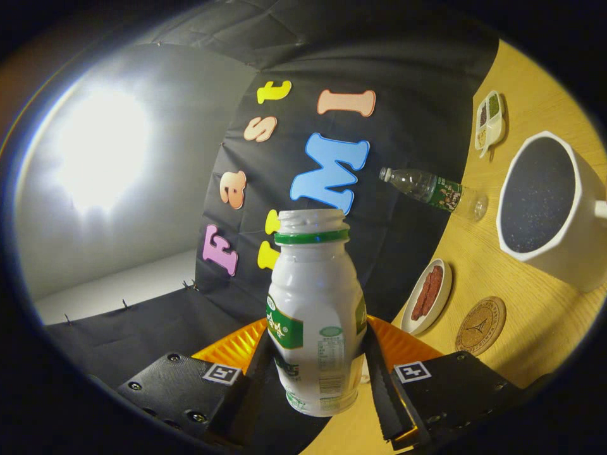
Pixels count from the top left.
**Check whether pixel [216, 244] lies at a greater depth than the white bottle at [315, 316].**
yep

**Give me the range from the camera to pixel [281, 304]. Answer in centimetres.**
about 9.3 centimetres

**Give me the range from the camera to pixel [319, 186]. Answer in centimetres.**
about 86.8 centimetres

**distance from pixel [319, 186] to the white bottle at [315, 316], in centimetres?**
about 82.2 centimetres

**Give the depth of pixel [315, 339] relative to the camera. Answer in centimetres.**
about 8.7 centimetres

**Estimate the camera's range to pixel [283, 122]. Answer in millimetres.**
about 916 millimetres

